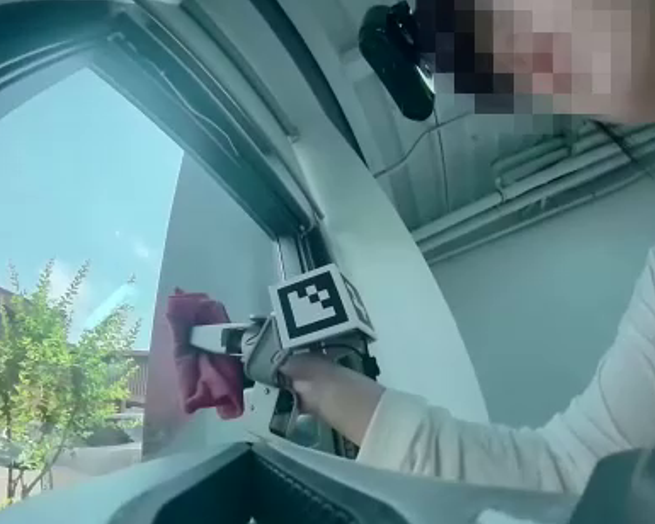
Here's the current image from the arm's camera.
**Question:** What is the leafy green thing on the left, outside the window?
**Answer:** It is a small tree or bush.

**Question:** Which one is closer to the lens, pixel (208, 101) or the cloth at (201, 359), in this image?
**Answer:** The cloth at (201, 359)

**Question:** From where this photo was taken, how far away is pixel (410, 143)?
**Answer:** About 1.854 meters

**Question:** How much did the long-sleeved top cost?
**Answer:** The photo can't show what the top cost.

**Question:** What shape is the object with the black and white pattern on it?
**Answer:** It is shaped like a cube.

